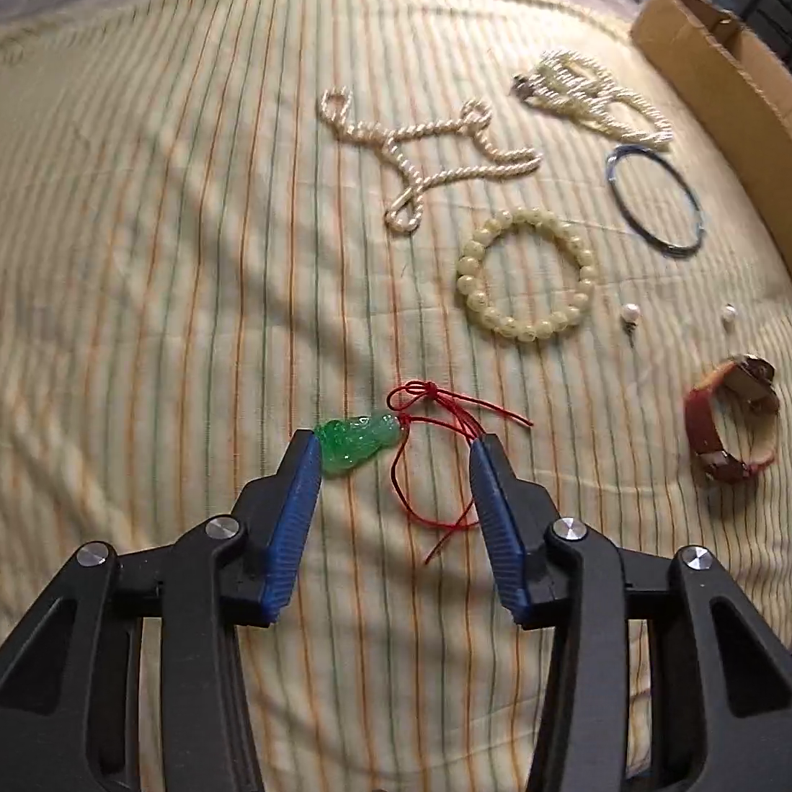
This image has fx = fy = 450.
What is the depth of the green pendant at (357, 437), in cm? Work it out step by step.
True size ≈ 1.5 cm
Edge pixels: (351, 418), (366, 462)
Size in the image = sqrt((366 - 351)^2 + (462 - 418)^2) = 46 px
Distance from the camera = focal length * true size / size in the image = 450 * 1.5 / 46 = 14.7 cm
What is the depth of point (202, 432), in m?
0.134
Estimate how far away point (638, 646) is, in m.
0.130
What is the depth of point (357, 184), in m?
0.174
